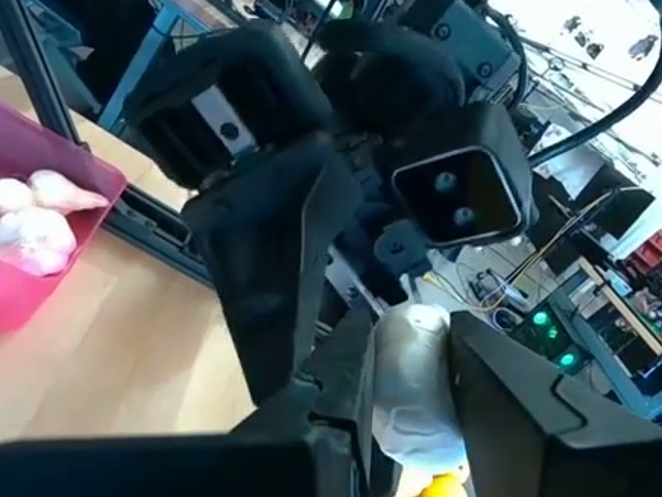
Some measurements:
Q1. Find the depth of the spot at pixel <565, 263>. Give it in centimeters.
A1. Relative to the camera, the spot at pixel <565, 263> sits at a depth of 408 cm.

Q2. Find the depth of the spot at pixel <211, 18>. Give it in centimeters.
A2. Relative to the camera, the spot at pixel <211, 18> sits at a depth of 165 cm.

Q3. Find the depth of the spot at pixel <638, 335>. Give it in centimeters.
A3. Relative to the camera, the spot at pixel <638, 335> sits at a depth of 307 cm.

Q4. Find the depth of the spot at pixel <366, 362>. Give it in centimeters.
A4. Relative to the camera, the spot at pixel <366, 362> sits at a depth of 8 cm.

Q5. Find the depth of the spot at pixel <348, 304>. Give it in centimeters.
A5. Relative to the camera, the spot at pixel <348, 304> sits at a depth of 21 cm.

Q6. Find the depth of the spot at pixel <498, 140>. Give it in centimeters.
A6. Relative to the camera, the spot at pixel <498, 140> sits at a depth of 19 cm.

